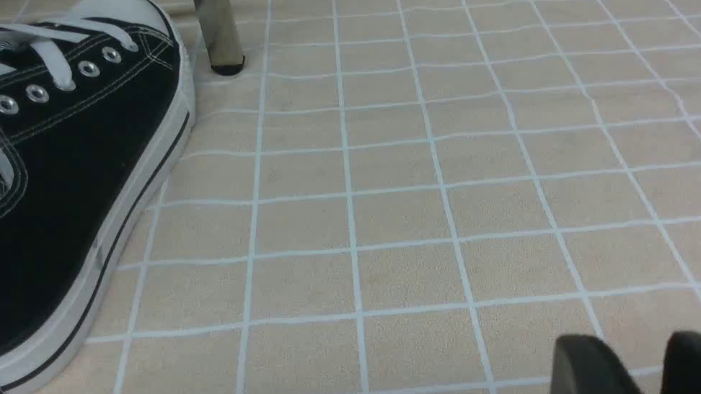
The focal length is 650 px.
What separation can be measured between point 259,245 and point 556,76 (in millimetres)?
227

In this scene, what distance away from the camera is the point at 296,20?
51.9 cm

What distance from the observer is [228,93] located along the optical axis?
1.457ft

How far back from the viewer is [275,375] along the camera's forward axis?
10.51 inches

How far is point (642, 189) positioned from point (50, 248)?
28.3cm

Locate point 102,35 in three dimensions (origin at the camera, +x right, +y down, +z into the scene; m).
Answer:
(-0.131, -0.085, 0.357)

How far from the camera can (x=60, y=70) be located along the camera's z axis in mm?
325

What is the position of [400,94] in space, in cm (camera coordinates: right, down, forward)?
(3.2, -6.6, 42.3)

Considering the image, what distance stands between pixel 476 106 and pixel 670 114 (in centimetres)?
11.2

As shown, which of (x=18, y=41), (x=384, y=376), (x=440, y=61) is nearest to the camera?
(x=384, y=376)

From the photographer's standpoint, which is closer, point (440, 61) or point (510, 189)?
point (510, 189)

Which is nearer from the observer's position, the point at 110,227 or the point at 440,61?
the point at 110,227

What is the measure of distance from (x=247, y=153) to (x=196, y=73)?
107mm

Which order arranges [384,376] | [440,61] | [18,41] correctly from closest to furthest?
1. [384,376]
2. [18,41]
3. [440,61]

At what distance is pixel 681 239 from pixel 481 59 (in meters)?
0.195

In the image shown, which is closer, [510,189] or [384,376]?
[384,376]

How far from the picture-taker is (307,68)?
1.511ft

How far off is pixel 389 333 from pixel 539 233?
9.5cm

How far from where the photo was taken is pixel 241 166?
38.0 cm

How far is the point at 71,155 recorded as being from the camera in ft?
1.019

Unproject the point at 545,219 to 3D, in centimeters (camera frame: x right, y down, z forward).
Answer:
(9.7, 1.1, 32.3)

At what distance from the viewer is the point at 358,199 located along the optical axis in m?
0.347

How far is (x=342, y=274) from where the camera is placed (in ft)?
1.007
